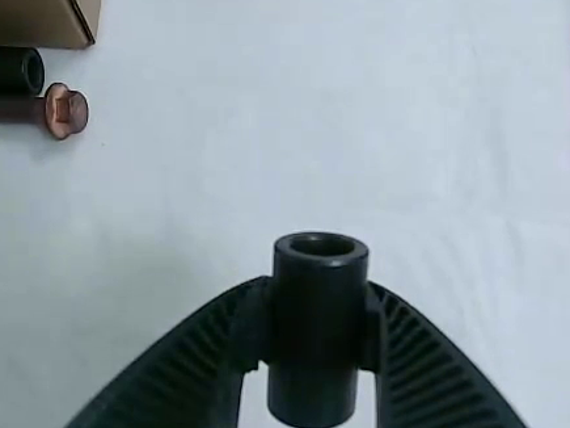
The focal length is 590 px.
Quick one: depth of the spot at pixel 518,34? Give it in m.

approx. 0.246m

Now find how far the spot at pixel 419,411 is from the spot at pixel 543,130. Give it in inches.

approx. 6.8in

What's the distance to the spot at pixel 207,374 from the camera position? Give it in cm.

approx. 10.4cm

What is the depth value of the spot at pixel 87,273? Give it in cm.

approx. 21.3cm

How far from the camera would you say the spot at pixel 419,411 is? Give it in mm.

approx. 92mm

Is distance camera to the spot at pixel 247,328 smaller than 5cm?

no

